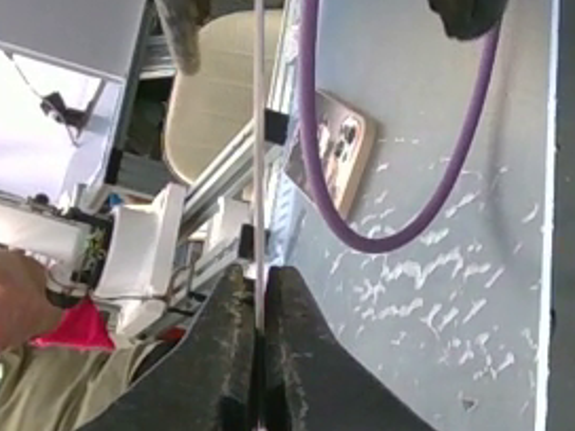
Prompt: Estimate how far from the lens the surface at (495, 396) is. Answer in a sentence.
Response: The surface at (495, 396) appears at a camera distance of 40.0 centimetres.

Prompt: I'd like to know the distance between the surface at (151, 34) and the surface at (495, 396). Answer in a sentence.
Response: distance from the surface at (151, 34) to the surface at (495, 396) is roughly 203.9 centimetres

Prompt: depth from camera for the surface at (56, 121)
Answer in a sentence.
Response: The depth of the surface at (56, 121) is 312.3 centimetres.

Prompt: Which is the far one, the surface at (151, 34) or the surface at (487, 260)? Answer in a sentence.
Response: Of the two, the surface at (151, 34) and the surface at (487, 260), the farther is the surface at (151, 34).

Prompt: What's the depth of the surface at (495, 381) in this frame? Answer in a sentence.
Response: The depth of the surface at (495, 381) is 40.2 centimetres.

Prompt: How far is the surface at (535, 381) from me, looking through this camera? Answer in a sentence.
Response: The image puts the surface at (535, 381) at a depth of 37.4 centimetres.

